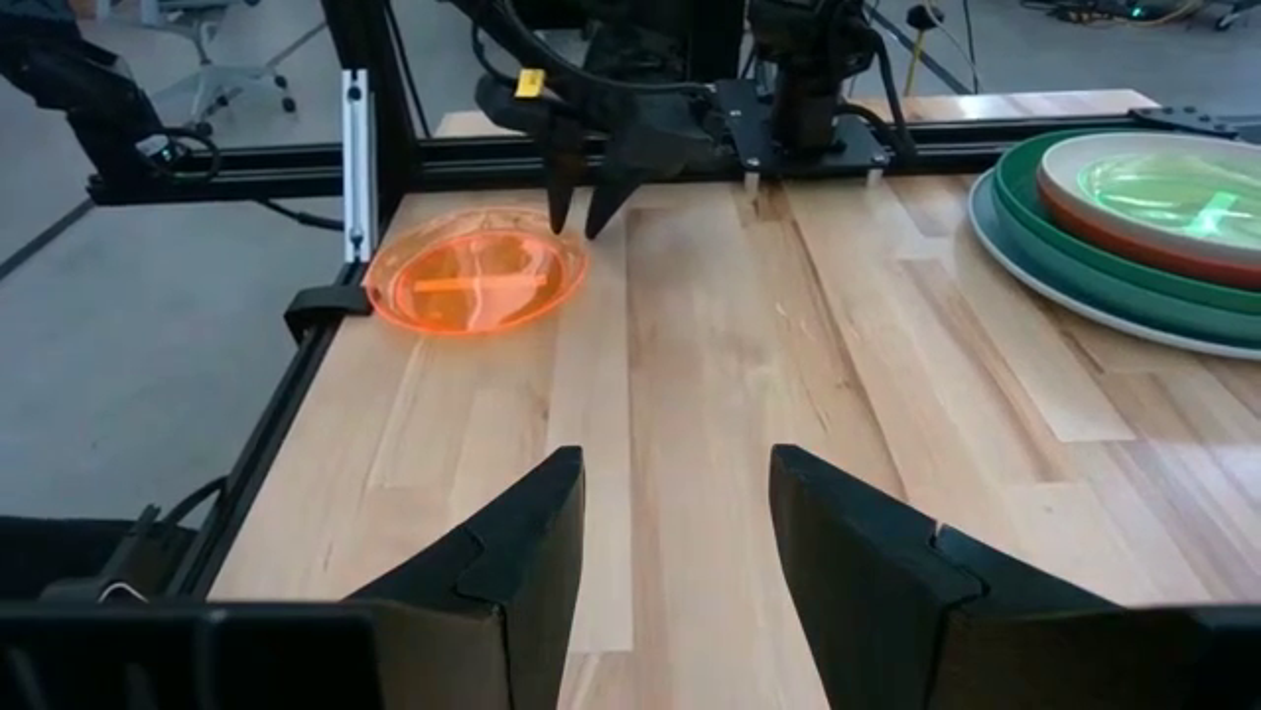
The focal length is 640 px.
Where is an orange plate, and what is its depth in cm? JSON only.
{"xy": [479, 273], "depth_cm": 46.5}
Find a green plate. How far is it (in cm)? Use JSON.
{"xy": [1153, 316], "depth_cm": 37.3}
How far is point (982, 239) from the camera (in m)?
0.454
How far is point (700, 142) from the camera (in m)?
0.406
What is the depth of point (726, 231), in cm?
49.5
